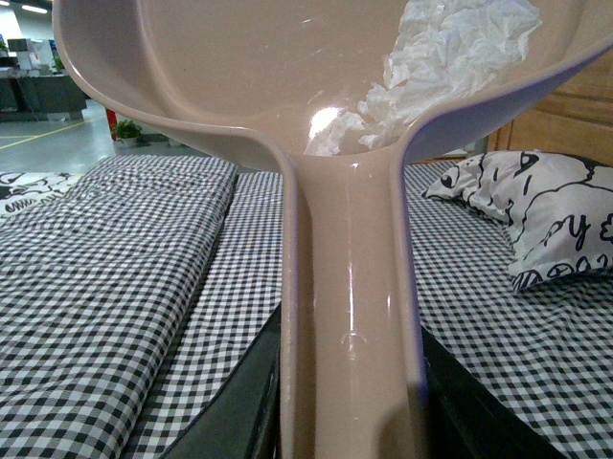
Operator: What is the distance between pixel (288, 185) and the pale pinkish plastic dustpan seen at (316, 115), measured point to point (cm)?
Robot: 7.8
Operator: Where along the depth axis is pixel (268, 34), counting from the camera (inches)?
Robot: 7.0
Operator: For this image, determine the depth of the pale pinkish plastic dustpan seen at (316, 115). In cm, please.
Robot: 15.9
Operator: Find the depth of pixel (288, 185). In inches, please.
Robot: 3.6
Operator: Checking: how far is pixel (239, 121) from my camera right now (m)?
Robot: 0.171
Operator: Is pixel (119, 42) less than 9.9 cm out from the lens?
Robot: no
